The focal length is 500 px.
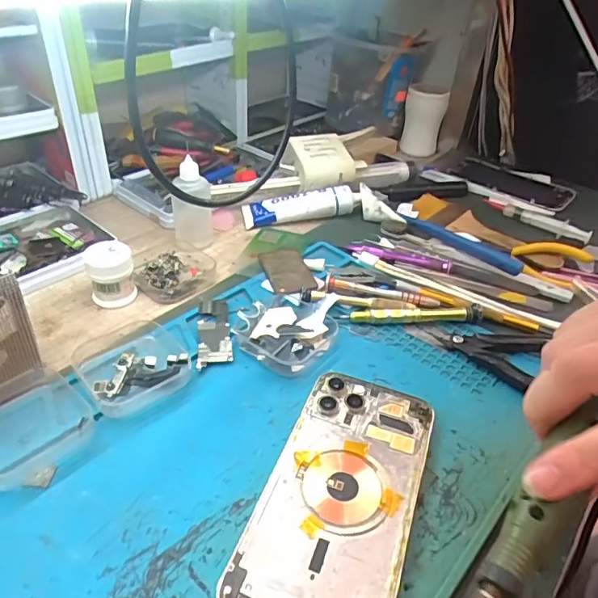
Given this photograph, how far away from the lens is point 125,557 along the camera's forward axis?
0.798 feet

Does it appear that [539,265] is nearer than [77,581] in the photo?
No

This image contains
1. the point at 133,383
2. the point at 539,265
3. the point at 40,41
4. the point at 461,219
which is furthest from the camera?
the point at 461,219

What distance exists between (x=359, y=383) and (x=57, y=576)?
19.6 centimetres

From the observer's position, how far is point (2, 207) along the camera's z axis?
0.474m

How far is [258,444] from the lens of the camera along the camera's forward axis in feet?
0.981

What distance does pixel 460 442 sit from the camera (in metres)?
0.310

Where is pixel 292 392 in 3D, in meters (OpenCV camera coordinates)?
(-0.005, 0.062, 0.332)

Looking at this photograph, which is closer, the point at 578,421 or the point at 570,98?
the point at 578,421

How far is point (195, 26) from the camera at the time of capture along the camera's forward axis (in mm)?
589

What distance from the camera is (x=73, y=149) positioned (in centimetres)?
47.8

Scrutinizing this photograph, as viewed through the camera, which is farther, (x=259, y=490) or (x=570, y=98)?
(x=570, y=98)

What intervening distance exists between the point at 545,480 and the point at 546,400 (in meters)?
0.041

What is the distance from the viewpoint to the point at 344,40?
0.615 m

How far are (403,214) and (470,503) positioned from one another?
1.018 ft

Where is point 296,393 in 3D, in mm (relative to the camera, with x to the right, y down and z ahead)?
(-1, 63, 331)

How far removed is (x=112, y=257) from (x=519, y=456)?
1.029 feet

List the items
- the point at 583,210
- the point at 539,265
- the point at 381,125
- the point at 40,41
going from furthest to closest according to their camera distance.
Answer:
the point at 381,125
the point at 583,210
the point at 539,265
the point at 40,41

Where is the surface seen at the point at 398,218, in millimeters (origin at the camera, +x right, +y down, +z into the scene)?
(102, -82, 507)

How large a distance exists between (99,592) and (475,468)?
210 mm

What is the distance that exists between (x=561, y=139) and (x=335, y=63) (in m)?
0.303

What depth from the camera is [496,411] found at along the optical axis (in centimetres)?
32.9

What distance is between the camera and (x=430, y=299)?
40.9cm
